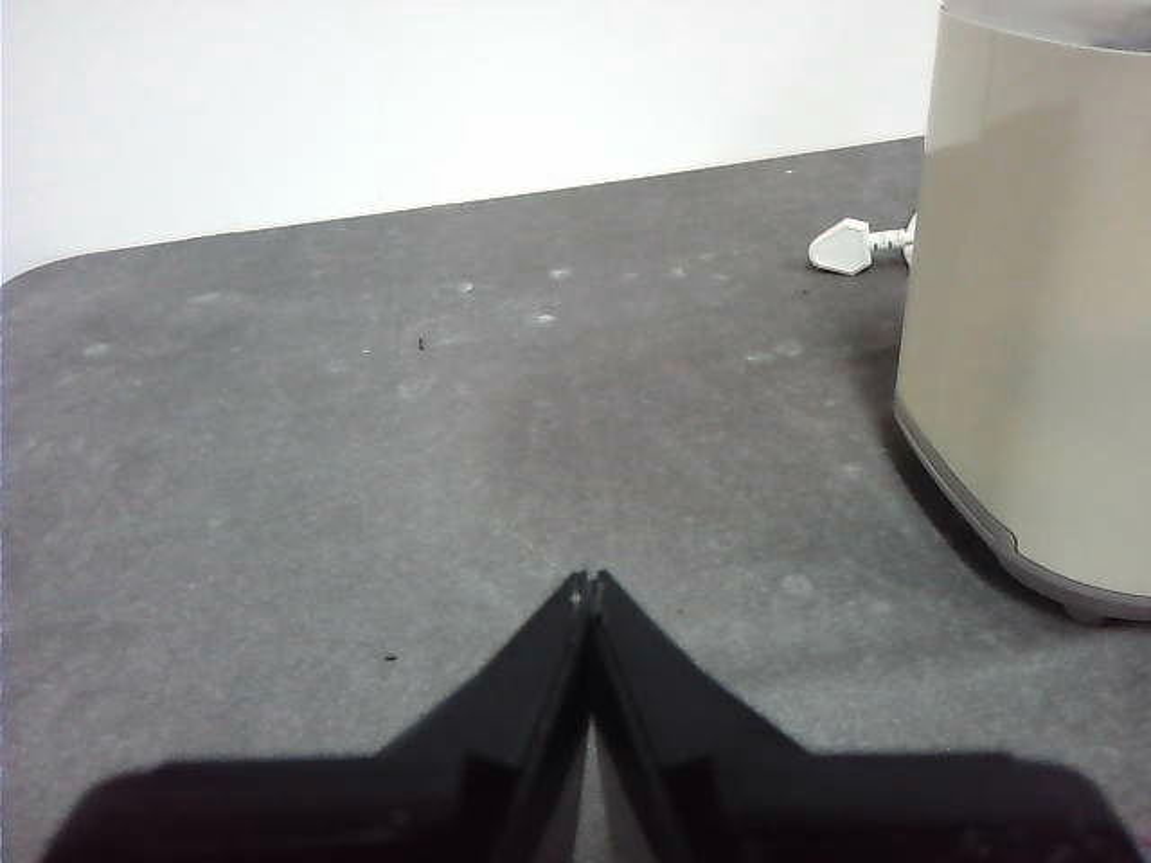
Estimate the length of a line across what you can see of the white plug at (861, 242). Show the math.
Physical span ≈ 3.0 cm
Endpoints: (860, 220), (864, 271)
Apparent span = √((864 - 860)² + (271 - 220)²) = 51 px
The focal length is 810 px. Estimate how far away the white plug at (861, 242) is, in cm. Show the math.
Distance from the camera = focal length × physical span / apparent span = 810 × 3.0 / 51 = 47.6 cm
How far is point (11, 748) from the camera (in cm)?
26.5
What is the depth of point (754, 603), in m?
0.287
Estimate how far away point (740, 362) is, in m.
0.430
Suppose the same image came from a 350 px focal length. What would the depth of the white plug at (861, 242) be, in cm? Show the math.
Distance from the camera = focal length × physical span / apparent span = 350 × 3.0 / 51 = 20.6 cm
